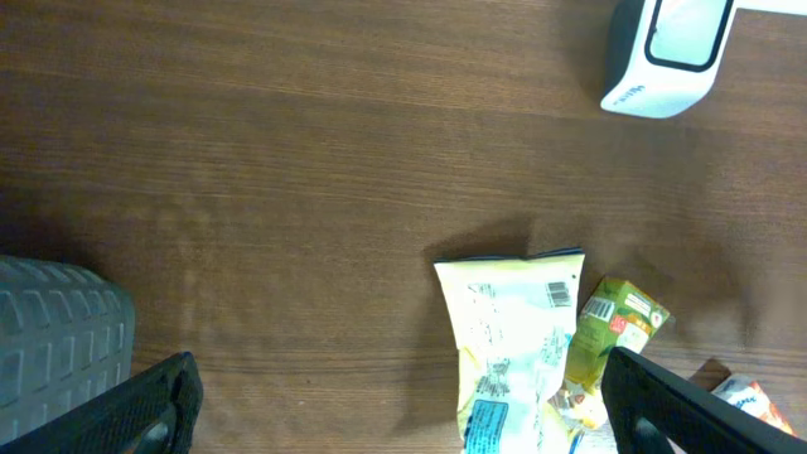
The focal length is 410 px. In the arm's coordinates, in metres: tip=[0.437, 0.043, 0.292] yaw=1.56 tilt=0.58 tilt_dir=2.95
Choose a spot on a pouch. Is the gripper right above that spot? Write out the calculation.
Pouch: at (511, 341)
Spot straight below the gripper: (367, 298)
Gap right in the image ≈ 0.124 m
Gap up in the image ≈ -0.035 m
Image right, in the arm's axes = (cos(yaw), sin(yaw)) = (cos(1.56), sin(1.56)) = (0.011, 1.000)
Image up, in the arm's axes = (-sin(yaw), cos(yaw)) = (-1.000, 0.011)
Move = gap right · image right + gap up · image up = 0.124 · (0.011, 1.000) + (-0.035) · (-1.000, 0.011) = (0.036, 0.124) m
Goal = tip + move = (0.437, 0.043) + (0.036, 0.124) = (0.473, 0.167) m
Length of the move = √(0.036² + 0.124²) = 0.129 m
Lined up (within 0.02 m)? 0.129 ≥ 0.02, so no
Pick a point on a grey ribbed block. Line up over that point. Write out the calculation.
Grey ribbed block: at (57, 341)
Spot straight below the gripper: (367, 298)
Gap right in the image ≈ -0.197 m
Gap up in the image ≈ -0.020 m
Image right, in the arm's axes = (cos(yaw), sin(yaw)) = (cos(1.56), sin(1.56)) = (0.011, 1.000)
Image up, in the arm's axes = (-sin(yaw), cos(yaw)) = (-1.000, 0.011)
Move = gap right · image right + gap up · image up = -0.197 · (0.011, 1.000) + (-0.020) · (-1.000, 0.011) = (0.018, -0.197) m
Goal = tip + move = (0.437, 0.043) + (0.018, -0.197) = (0.455, -0.154) m
Length of the move = √(0.018² + (-0.197)²) = 0.198 m
Lined up before moving (within 0.02 m)? 0.198 ≥ 0.02, so no
